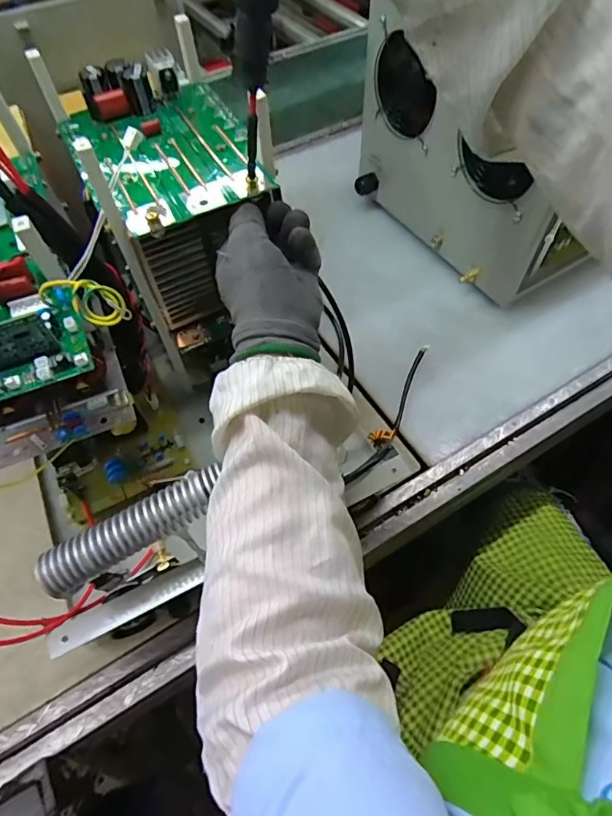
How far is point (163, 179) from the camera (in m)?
0.364
